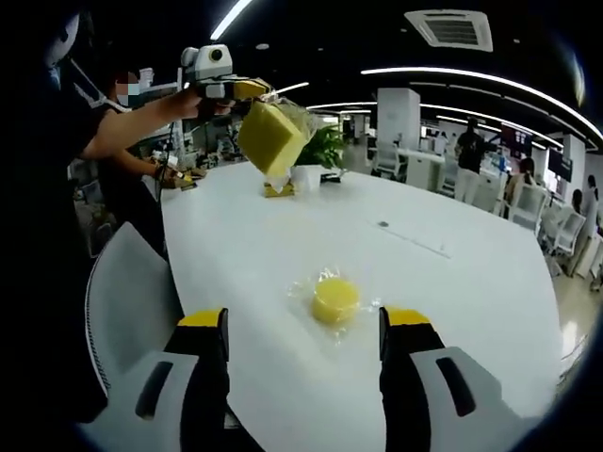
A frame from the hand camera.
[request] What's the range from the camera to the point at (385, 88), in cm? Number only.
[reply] 432.5
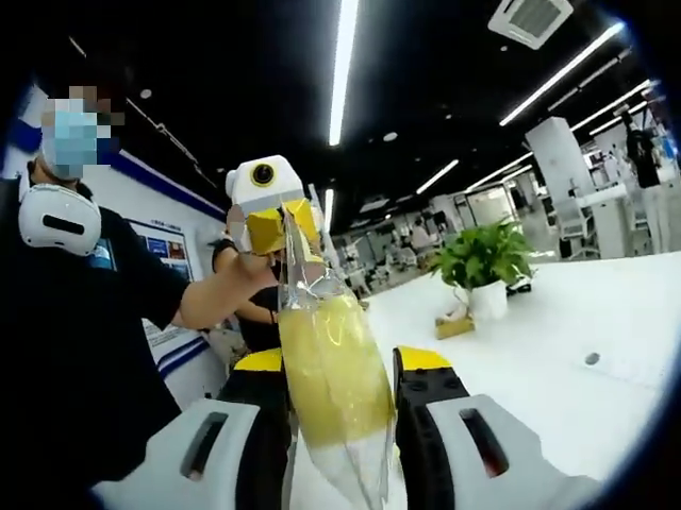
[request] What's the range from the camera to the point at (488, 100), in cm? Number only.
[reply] 245.1
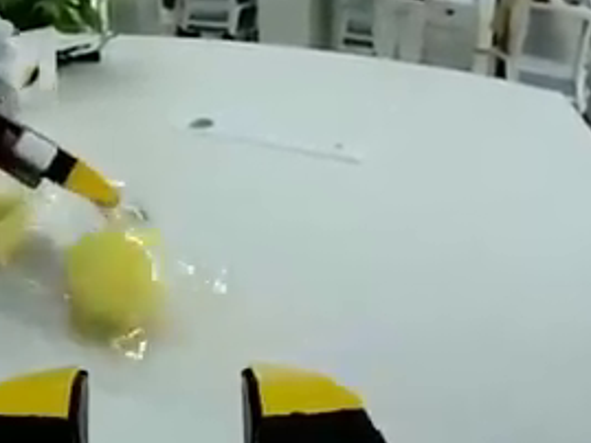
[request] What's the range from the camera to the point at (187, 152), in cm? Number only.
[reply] 59.9
